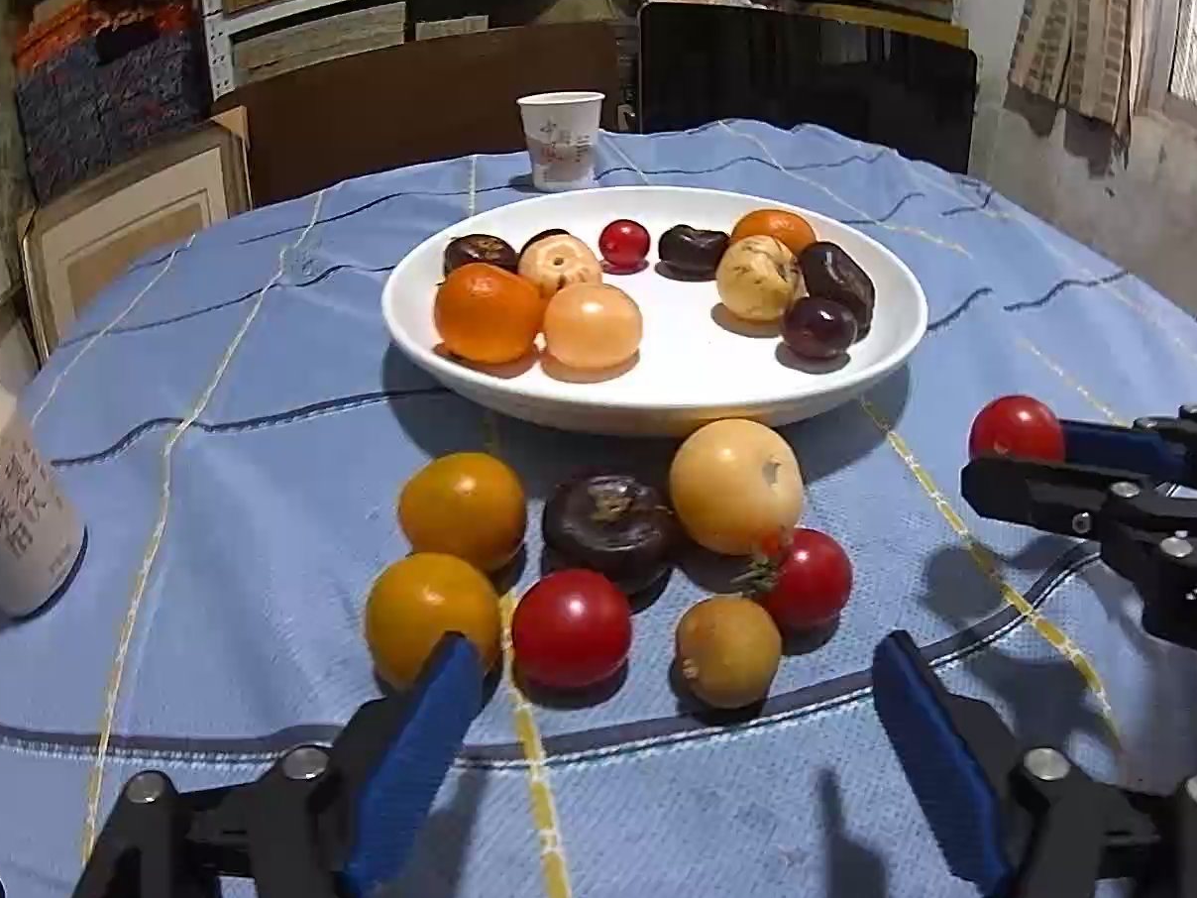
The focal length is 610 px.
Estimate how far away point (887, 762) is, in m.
0.14
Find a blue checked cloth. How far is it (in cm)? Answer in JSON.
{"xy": [684, 872], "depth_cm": 12.0}
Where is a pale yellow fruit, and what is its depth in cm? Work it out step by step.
Location: (733, 485)
Edges: (732, 420), (740, 557)
Apparent size = √((740 - 732)² + (557 - 420)²) = 137 px
Actual size ≈ 4.1 cm
Distance from the camera = focal length × actual size / apparent size = 610 × 4.1 / 137 = 18.3 cm
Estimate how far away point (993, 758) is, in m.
0.07
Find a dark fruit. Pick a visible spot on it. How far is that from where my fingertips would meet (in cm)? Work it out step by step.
Where the fingertips would meet: at (673, 643), depth ≈ 13.1 cm
Dark fruit: at (608, 517), depth ≈ 17.4 cm
Ahead = object depth - fingertip depth = 17.4 - 13.1 = 4.3 cm
Right of the fingertips ≈ -1.9 cm
Down from the fingertips ≈ -2.5 cm
Distance = √(ahead² + right² + down²) = √(4.3² + (-1.9)² + (-2.5)²) = 5.3 cm
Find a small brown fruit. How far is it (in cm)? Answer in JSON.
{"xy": [727, 651], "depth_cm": 14.2}
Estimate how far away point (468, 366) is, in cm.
23.9
